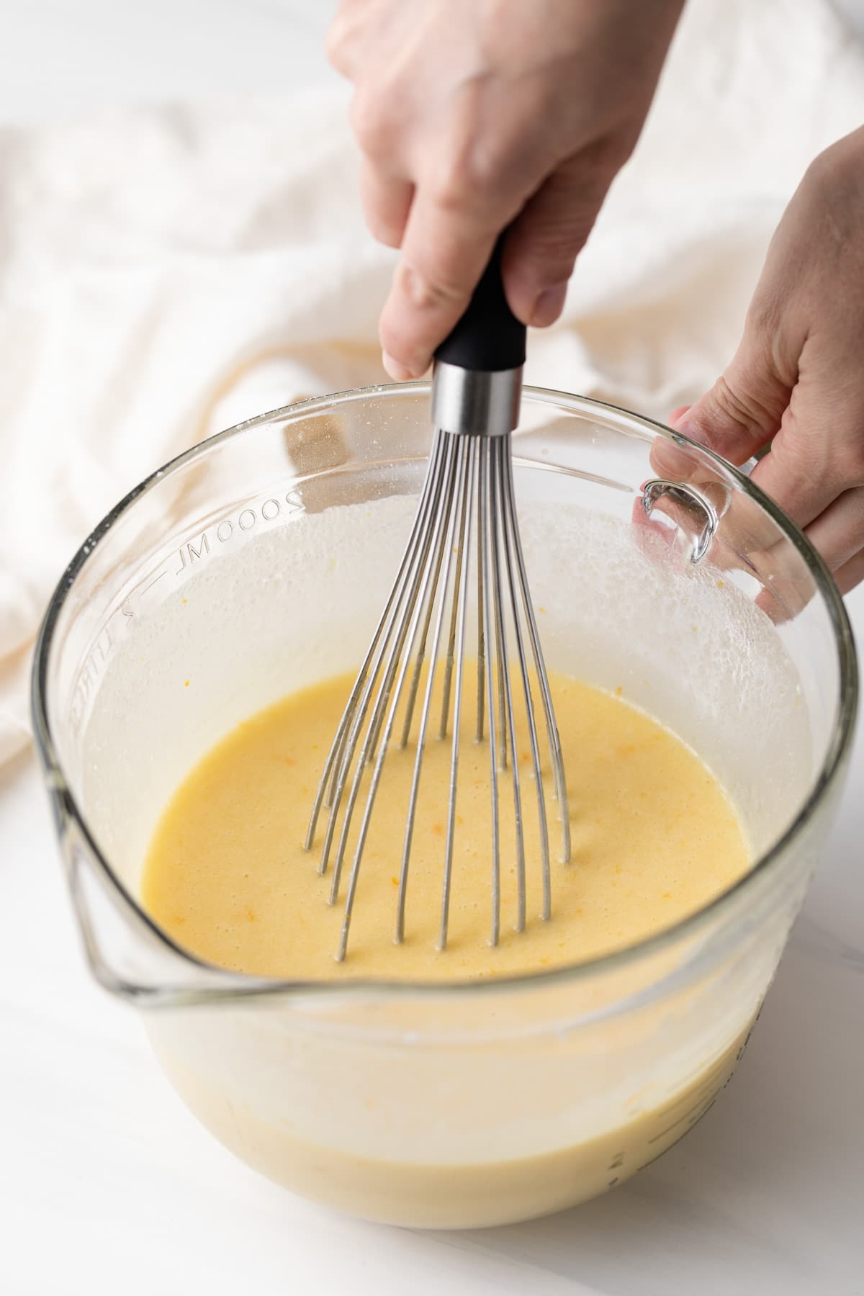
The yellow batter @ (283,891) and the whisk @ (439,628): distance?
Approx. 0.090 m.

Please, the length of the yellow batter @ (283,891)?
Approx. 0.161 m.

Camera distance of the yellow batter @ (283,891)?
Approx. 0.569 m.

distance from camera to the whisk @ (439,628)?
Approx. 0.529 m.

